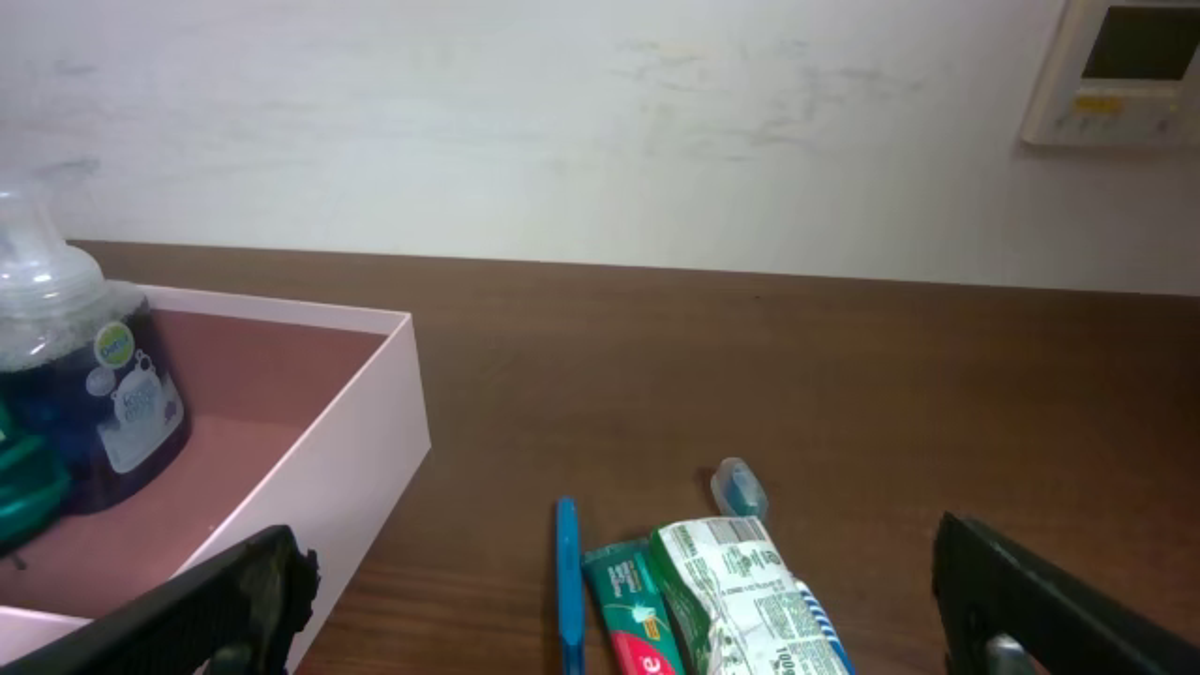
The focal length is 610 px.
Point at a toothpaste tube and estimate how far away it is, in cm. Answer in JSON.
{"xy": [623, 587], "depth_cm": 27.2}
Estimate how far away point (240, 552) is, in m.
0.080
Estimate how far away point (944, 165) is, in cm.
54.8
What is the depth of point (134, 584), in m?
0.283
